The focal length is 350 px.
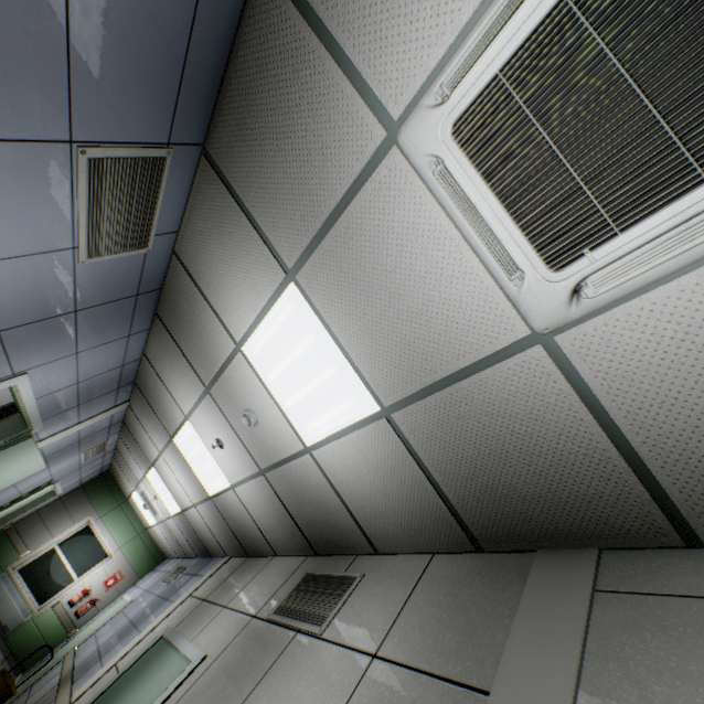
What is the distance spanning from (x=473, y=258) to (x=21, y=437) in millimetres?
5554

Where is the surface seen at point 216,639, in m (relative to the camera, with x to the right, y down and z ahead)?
(-1.25, 2.65, 3.25)

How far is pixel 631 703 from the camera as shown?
1065mm

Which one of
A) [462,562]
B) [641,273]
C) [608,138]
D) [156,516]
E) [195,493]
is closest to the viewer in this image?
[608,138]

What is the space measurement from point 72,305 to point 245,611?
317cm

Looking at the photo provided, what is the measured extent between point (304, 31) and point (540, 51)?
3.34 feet

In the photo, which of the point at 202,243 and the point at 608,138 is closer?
the point at 608,138

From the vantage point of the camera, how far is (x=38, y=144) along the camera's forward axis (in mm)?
1641

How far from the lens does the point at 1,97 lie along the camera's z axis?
4.64 feet

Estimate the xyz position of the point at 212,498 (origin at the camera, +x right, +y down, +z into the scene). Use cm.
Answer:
(-197, 207, 499)

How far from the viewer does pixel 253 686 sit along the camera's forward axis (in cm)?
229

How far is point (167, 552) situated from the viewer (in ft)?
30.7

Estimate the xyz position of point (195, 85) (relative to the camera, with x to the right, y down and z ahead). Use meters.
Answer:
(-0.82, -1.40, 1.85)

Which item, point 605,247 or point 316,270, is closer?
point 605,247

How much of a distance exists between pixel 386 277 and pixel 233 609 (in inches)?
151

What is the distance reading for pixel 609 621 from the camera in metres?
1.31

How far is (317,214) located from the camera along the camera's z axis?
6.05 ft

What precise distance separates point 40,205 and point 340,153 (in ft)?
5.46

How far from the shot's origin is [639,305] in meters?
1.16

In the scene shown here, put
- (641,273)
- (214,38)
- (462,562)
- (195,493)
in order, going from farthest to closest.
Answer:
(195,493) → (462,562) → (214,38) → (641,273)

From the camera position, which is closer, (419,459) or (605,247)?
(605,247)

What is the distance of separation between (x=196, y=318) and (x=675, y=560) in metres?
3.35

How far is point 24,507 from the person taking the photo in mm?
8257
